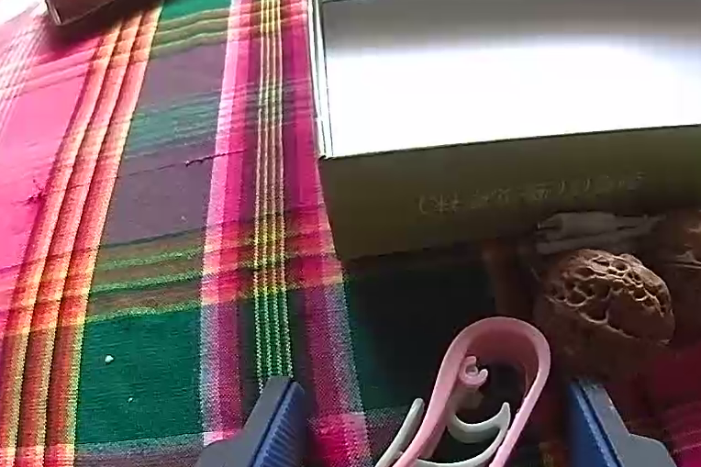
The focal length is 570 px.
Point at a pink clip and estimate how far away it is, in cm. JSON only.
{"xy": [501, 339], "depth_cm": 11.7}
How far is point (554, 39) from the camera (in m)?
0.211
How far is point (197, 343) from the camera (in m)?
0.133
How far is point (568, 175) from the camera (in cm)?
13.4
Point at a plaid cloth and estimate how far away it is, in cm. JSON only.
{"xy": [93, 247], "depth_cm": 15.0}
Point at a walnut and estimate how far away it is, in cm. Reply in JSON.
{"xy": [603, 309], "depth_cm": 11.3}
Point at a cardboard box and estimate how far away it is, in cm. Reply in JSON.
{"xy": [506, 73], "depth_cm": 19.6}
